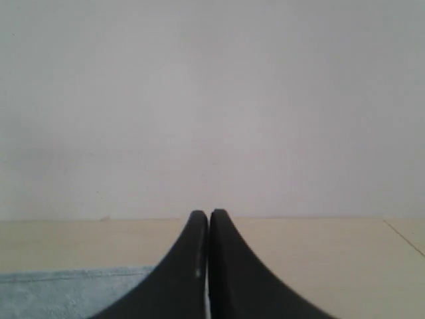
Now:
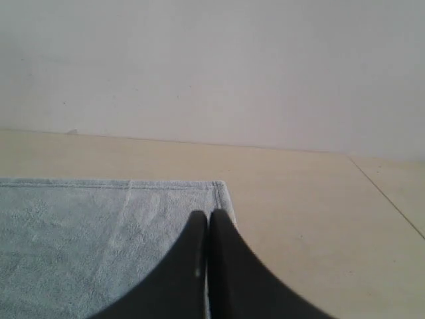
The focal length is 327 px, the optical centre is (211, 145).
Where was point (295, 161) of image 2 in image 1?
[327, 229]
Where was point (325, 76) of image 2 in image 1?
[343, 142]
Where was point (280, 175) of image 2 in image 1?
[313, 246]
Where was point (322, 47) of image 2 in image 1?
[335, 116]
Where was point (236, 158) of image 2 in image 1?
[265, 231]
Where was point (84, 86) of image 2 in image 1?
[116, 173]
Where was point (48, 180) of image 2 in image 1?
[83, 270]
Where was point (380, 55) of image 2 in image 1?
[394, 117]
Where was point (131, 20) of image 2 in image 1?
[155, 112]
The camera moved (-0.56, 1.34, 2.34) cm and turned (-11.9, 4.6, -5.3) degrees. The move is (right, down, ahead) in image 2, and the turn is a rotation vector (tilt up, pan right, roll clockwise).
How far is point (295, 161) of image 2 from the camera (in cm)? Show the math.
Same point in image 1: (327, 229)
Lens distortion: small
Corrected for the turn = (327, 229) rotated by (11.9, -4.6, 5.3) degrees = (290, 167)
Shift in y = 167 - 161 = 6 px, too small to triangulate
Depth ≈ 67.6 cm
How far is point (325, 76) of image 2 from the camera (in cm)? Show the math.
Same point in image 1: (343, 142)
Lens distortion: small
Corrected for the turn = (343, 142) rotated by (11.9, -4.6, 5.3) degrees = (318, 85)
Shift in y = 85 - 76 = 9 px, too small to triangulate
Depth ≈ 64.1 cm
